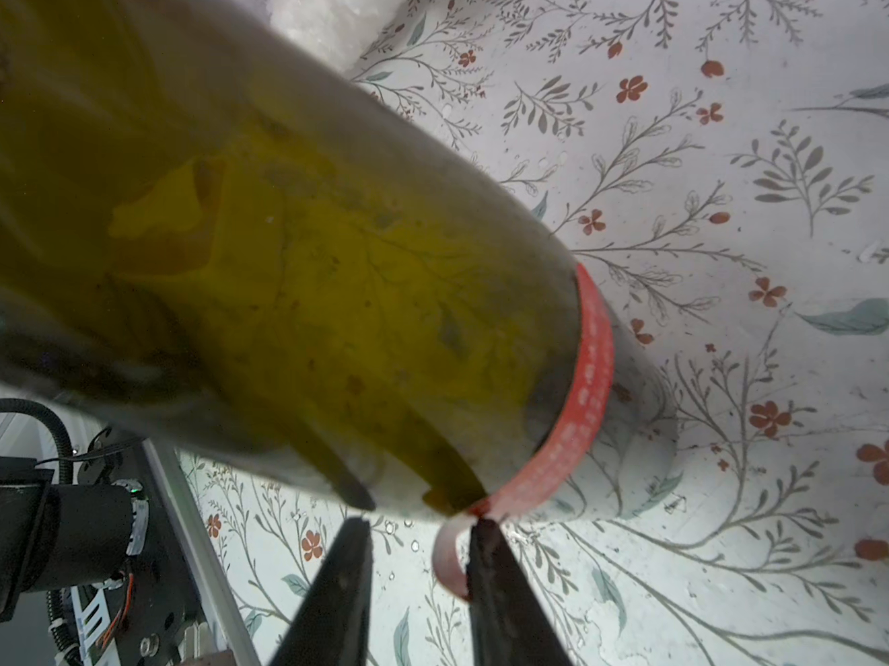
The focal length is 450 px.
how much do we translate the arm in the plane at right angles to the fingers to target the thin curled pink-red label
I need it in millimeters. 30 right; 15 up
How far past the fingertips, in the pointing direction, is the thin curled pink-red label? I need it in millimeters. 10
